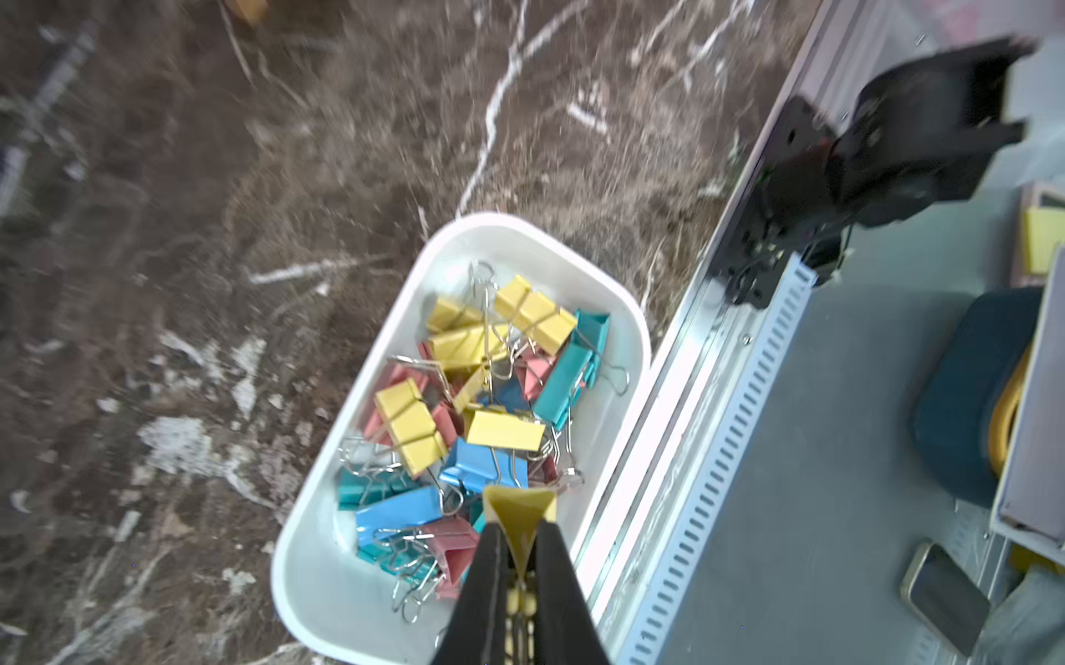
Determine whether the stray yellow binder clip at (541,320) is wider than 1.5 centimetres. Yes.
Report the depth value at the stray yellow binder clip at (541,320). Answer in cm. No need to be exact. About 23 centimetres.
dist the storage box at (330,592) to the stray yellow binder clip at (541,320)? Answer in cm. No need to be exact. About 19 centimetres.
